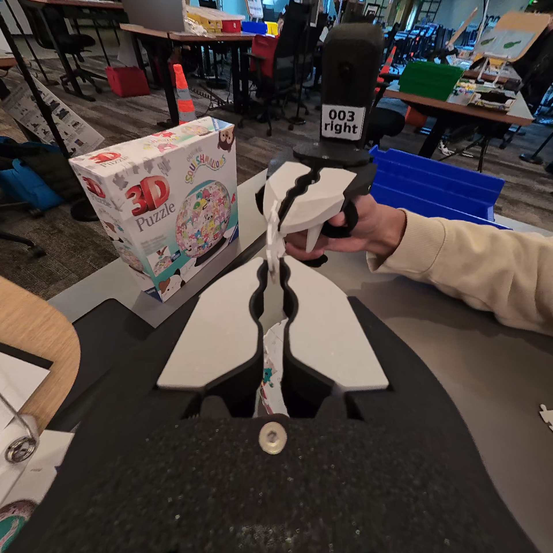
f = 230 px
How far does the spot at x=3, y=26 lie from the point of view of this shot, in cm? 90.1cm.
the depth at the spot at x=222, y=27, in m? 2.374m.
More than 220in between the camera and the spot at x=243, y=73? No.
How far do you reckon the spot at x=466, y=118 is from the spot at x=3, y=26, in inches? 85.9in.
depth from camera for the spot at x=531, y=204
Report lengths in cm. 210.7cm.
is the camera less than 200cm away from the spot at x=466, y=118 Yes.
